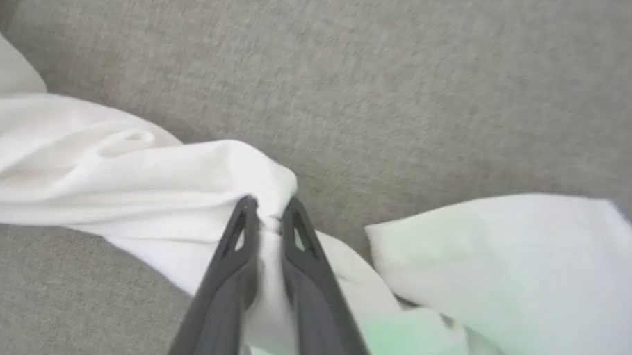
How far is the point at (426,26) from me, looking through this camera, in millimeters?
134 millimeters
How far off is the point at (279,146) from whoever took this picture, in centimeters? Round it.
12 centimeters
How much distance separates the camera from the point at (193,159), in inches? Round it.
4 inches
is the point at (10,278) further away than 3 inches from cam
yes
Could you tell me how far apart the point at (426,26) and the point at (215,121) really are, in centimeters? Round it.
9 centimeters
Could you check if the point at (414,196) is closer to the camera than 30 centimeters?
yes
